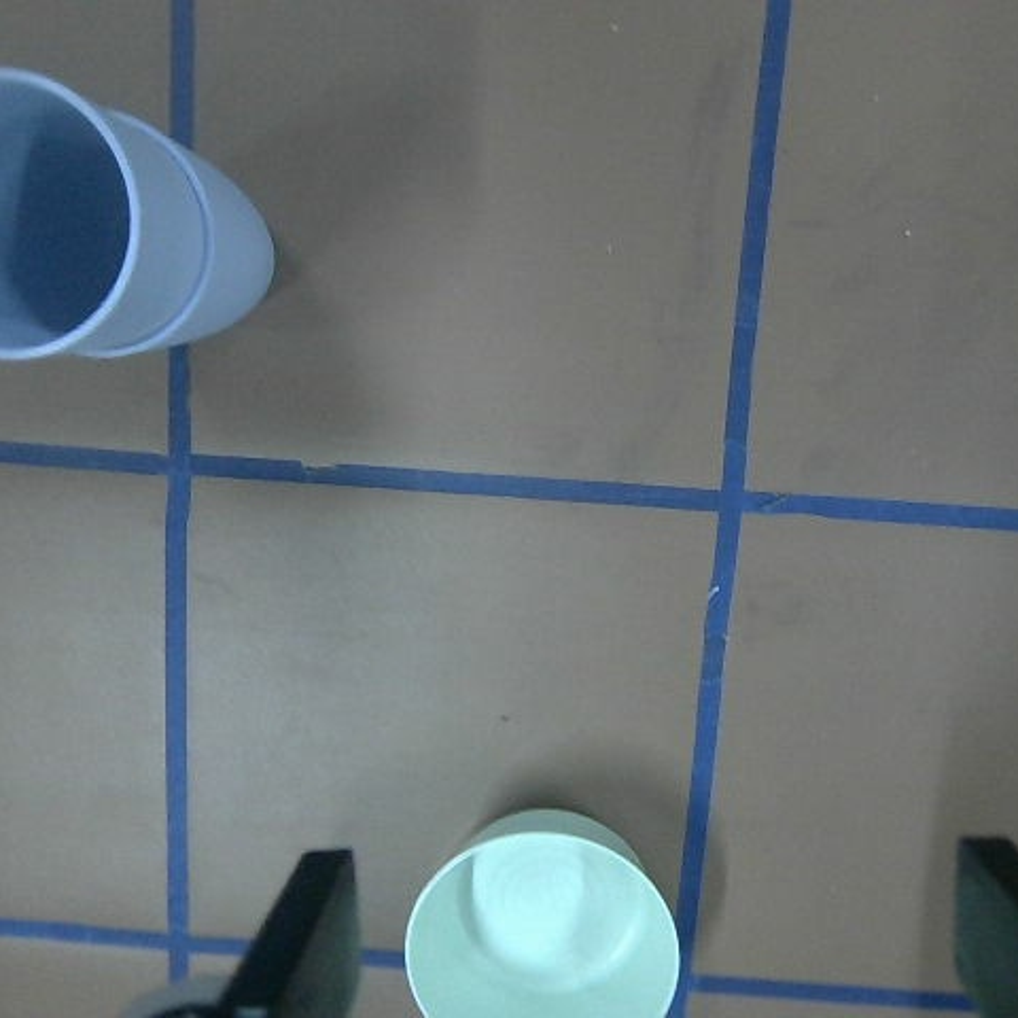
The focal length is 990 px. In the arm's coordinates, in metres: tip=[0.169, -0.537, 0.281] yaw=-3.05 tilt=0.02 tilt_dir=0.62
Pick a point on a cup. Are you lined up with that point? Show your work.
Cup: pixel (546, 921)
Going straight down, the gripper lands at: (621, 573)
Offset right in the image ≈ -0.037 m
Offset up in the image ≈ -0.167 m
Image right, in the arm's axes = (cos(yaw), sin(yaw)) = (cos(-3.05), sin(-3.05)) = (-0.996, -0.091)
Image up, in the arm's axes = (-sin(yaw), cos(yaw)) = (0.091, -0.996)
Move = offset right × image right + offset up × image up = -0.037 × (-0.996, -0.091) + (-0.167) × (0.091, -0.996) = (0.022, 0.170) m
New position = tip + move = (0.169, -0.537) + (0.022, 0.170) = (0.191, -0.367) m
Length of the move = √(0.022² + 0.170²) = 0.171 m
Lined up (within 0.02 m)? 0.171 ≥ 0.02, so no
